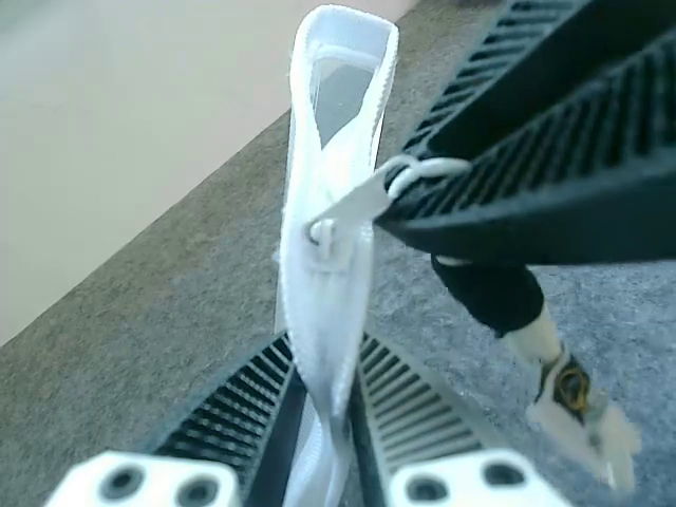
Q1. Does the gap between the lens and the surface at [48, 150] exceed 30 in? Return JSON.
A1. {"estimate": false}

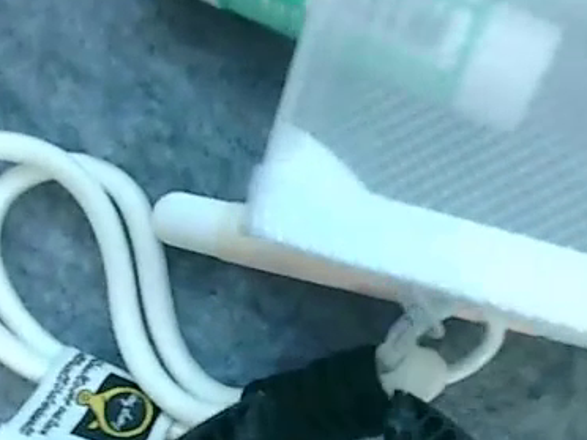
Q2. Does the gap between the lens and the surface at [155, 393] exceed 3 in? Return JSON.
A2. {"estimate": true}

